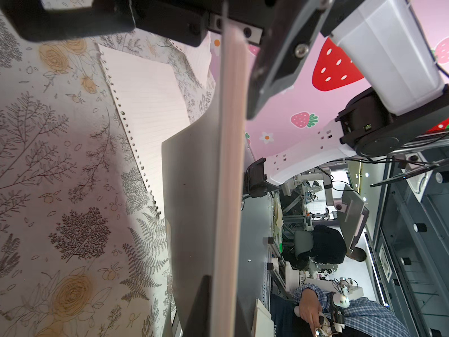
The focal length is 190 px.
How far left or right should I steer the arm to line up with the torn loose page near (147, 96)?

left: 13.0 centimetres

How much more forward travel do the fingers need to be level with the torn loose page near (147, 96)?

roughly 28.5 centimetres

in gripper-cam coordinates, is the torn loose page near (147, 96) an up move or a down move?

up

